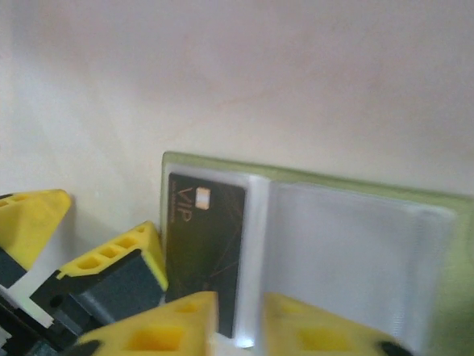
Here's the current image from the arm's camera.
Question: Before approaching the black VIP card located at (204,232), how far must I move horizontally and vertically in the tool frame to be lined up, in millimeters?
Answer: Left: 20 mm and down: 27 mm.

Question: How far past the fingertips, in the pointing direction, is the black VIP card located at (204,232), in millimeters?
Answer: ~81 mm.

